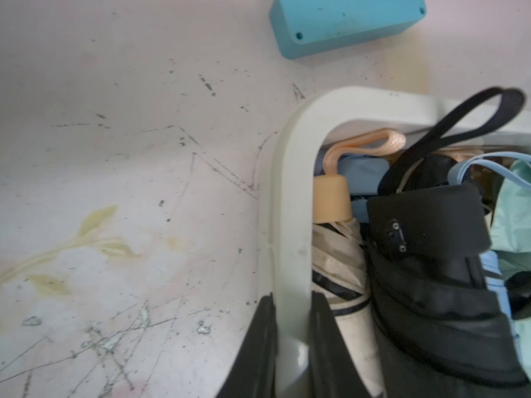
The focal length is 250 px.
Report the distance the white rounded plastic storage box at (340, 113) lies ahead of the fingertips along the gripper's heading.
Looks like 1.5 in.

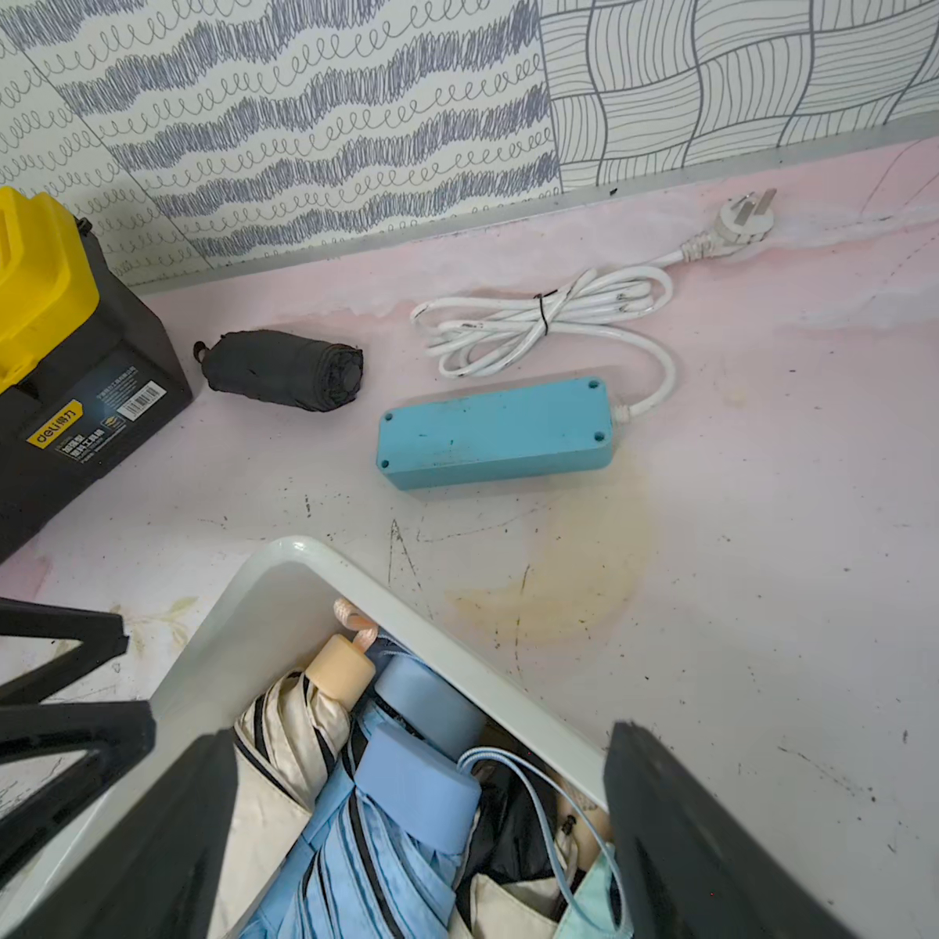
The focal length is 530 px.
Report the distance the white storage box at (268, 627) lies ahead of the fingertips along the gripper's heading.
Looks like 5.0 in.

